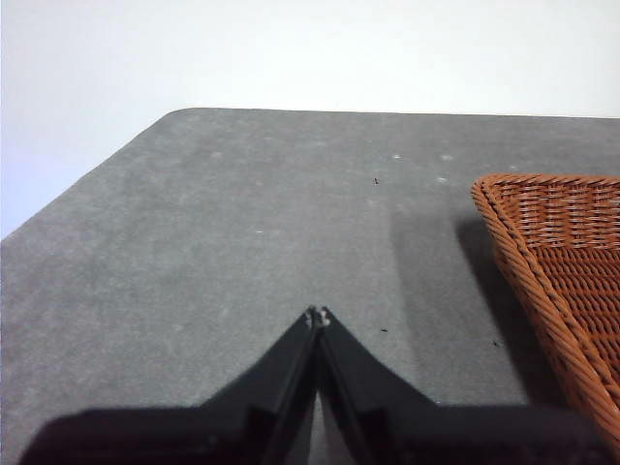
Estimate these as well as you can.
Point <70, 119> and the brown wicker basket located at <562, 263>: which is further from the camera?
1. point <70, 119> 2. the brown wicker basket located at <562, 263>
1
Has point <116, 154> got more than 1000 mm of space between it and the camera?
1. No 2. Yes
1
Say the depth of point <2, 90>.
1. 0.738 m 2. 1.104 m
1
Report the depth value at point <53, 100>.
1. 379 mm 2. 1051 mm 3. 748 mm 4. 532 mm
3
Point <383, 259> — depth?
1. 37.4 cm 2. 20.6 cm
1
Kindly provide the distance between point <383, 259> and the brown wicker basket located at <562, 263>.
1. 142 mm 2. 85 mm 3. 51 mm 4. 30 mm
1
